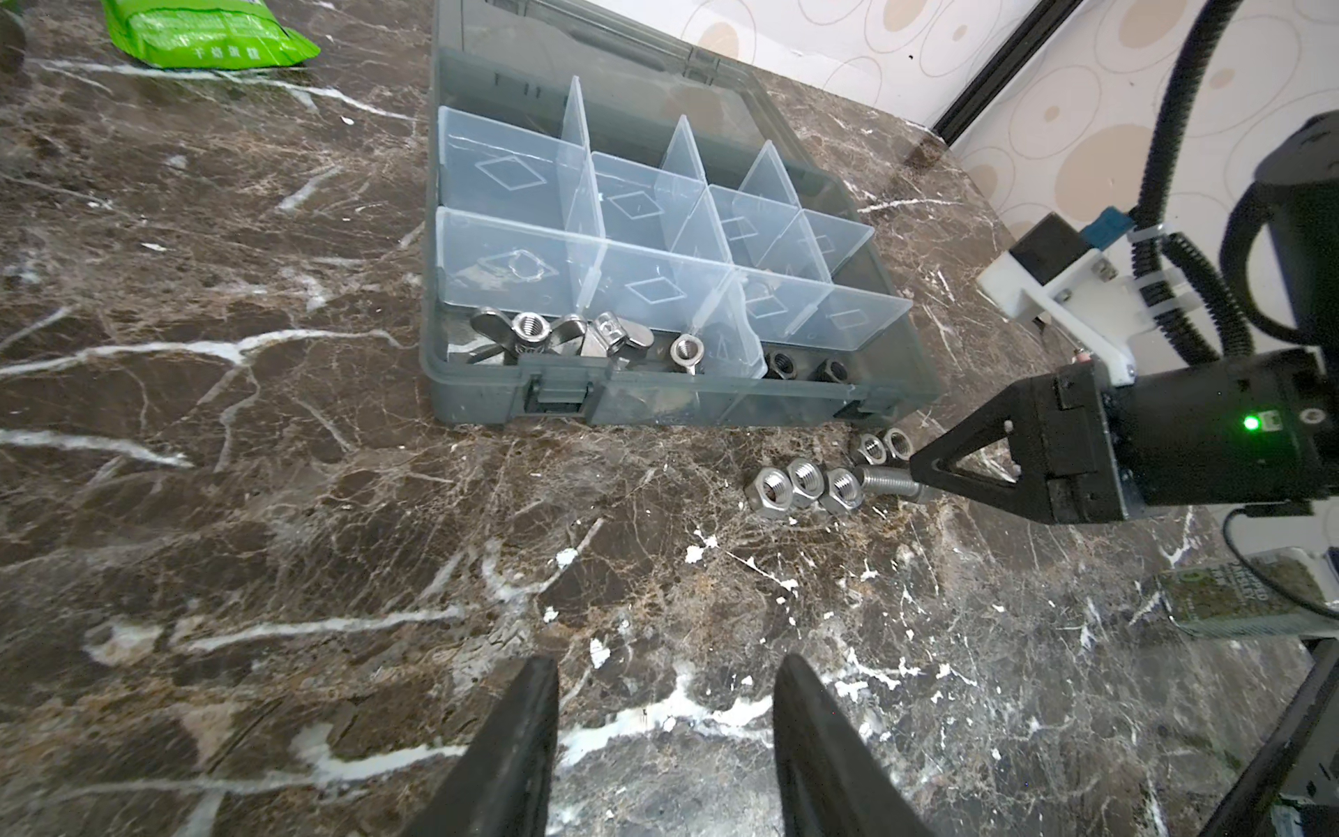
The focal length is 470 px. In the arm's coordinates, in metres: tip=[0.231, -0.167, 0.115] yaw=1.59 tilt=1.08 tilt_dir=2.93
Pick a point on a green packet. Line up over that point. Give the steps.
Green packet: at (174, 33)
Spot straight below the gripper: (546, 713)
Error right in the image ~ -0.223 m
Error up in the image ~ 0.267 m
Image right, in the arm's axes = (cos(yaw), sin(yaw)) = (cos(1.59), sin(1.59)) = (-0.019, 1.000)
Image up, in the arm's axes = (-sin(yaw), cos(yaw)) = (-1.000, -0.019)
Move = error right * image right + error up * image up = -0.223 * (-0.019, 1.000) + 0.267 * (-1.000, -0.019) = (-0.263, -0.228) m
Goal = tip + move = (0.231, -0.167) + (-0.263, -0.228) = (-0.032, -0.395) m
Length of the move = sqrt((-0.263)**2 + (-0.228)**2) = 0.348 m
Already lined up (within 0.02 m)? 0.348 >= 0.02, so no
